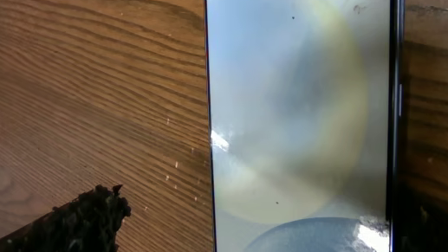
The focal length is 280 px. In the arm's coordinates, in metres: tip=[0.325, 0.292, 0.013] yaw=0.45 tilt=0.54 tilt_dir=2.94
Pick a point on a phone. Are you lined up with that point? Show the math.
Phone: at (295, 101)
Where the gripper would land: (274, 186)
Error right in the image: about 0.007 m
Error up in the image: about 0.033 m
Image right, in the arm's axes = (cos(yaw), sin(yaw)) = (cos(0.45), sin(0.45)) = (0.900, 0.435)
Image up, in the arm's axes = (-sin(yaw), cos(yaw)) = (-0.435, 0.900)
Move = error right * image right + error up * image up = 0.007 * (0.900, 0.435) + 0.033 * (-0.435, 0.900) = (-0.008, 0.033) m
New position = tip + move = (0.325, 0.292) + (-0.008, 0.033) = (0.317, 0.325) m
Length of the move = sqrt((-0.008)^2 + 0.033^2) = 0.034 m
Lined up (within 0.02 m)? 0.034 >= 0.02, so no
